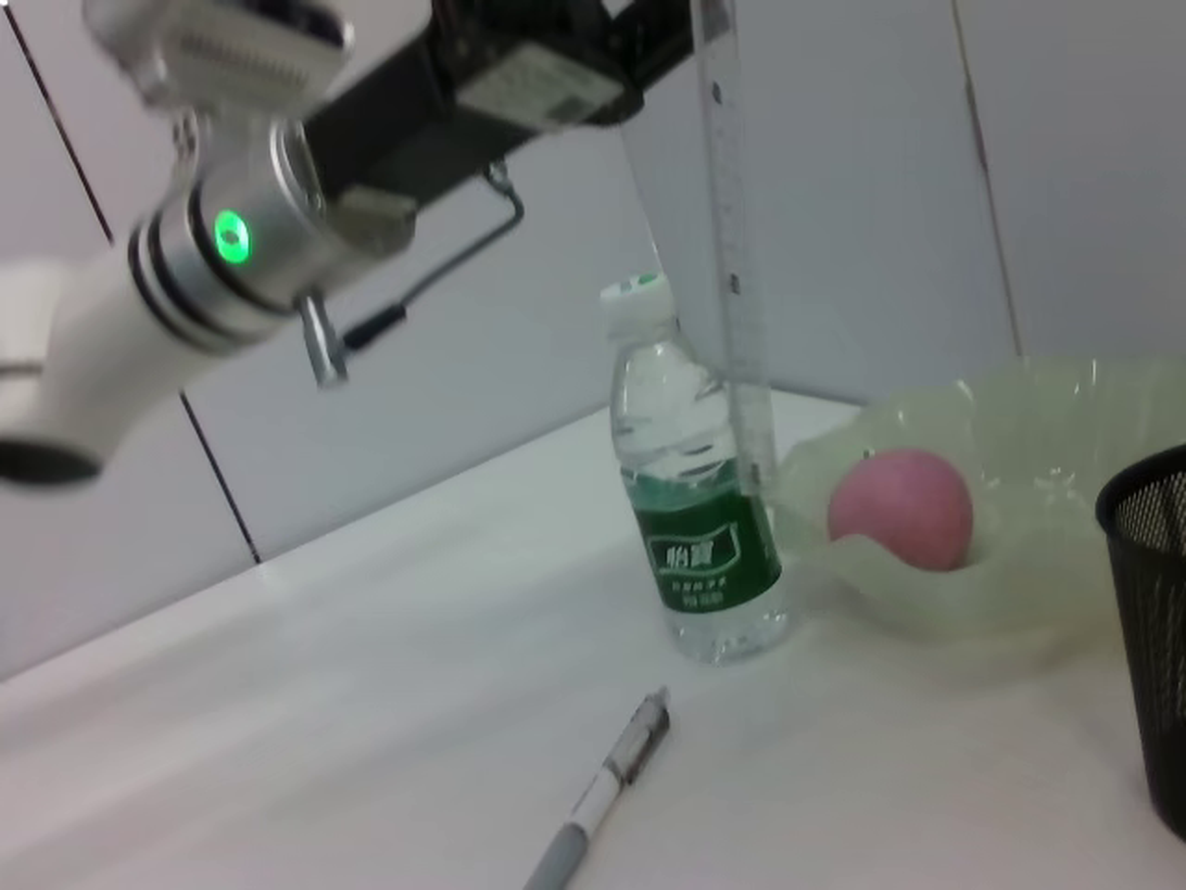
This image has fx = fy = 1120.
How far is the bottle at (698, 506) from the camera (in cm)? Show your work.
True size ≈ 18.0 cm
Edges: (628, 282), (744, 654)
Apparent size = √((744 − 628)² + (654 − 282)²) = 390 px
Distance = focal length × true size ÷ apparent size = 1120 × 18.0 ÷ 390 = 51.7 cm
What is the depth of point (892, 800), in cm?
40.7
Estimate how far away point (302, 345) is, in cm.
86.5
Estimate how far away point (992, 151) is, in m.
0.596
